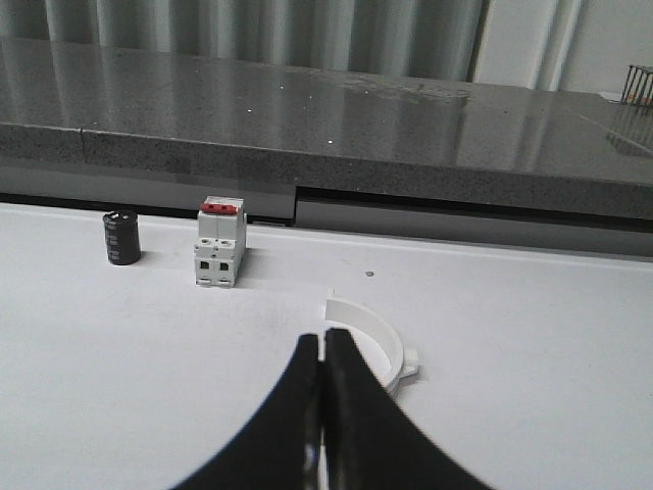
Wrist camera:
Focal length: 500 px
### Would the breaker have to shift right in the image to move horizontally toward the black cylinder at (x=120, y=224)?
no

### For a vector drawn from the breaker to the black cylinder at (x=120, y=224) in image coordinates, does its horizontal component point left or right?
left

